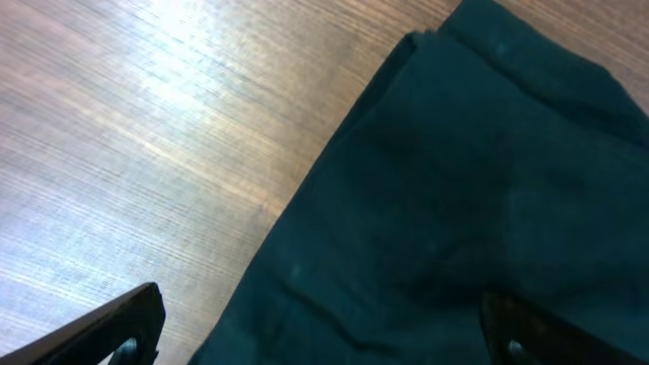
Input: Let me know the depth of point (442,87).
Output: 16.0 cm.
Input: distance from camera to point (235,326)?
Output: 17.0 cm.
Input: For the log: distance between point (579,37) and point (599,20)?
Output: 1.3 cm.
Input: What is the depth value of point (555,155)?
Output: 16.9 cm.
Input: How far from the camera would you say point (160,22) is?
Output: 14.8 cm.
Input: What distance is point (599,20) from the camera at?
Output: 16.3 cm.
